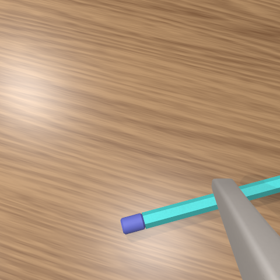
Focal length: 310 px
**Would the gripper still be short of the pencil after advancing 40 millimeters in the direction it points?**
Yes

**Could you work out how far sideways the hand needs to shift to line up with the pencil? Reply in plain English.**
54 millimeters right.

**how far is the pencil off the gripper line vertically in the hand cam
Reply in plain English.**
I'd say 54 millimeters down.

